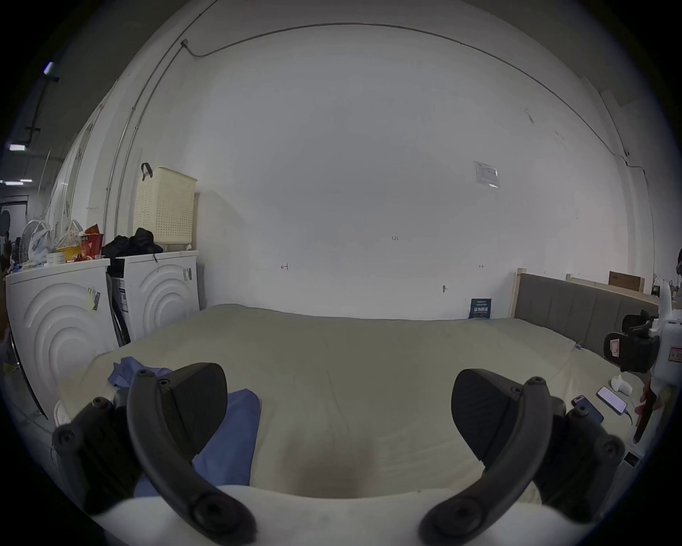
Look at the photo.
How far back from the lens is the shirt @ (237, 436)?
28.0 centimeters
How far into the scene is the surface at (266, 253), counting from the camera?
117.3 centimeters
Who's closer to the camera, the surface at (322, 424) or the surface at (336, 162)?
the surface at (322, 424)
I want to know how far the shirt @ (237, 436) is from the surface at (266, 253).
102.9 centimeters
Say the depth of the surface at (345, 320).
105.9 centimeters
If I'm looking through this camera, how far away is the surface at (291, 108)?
105.8 centimeters
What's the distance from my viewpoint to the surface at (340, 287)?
116.7 centimeters
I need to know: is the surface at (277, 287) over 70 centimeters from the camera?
yes
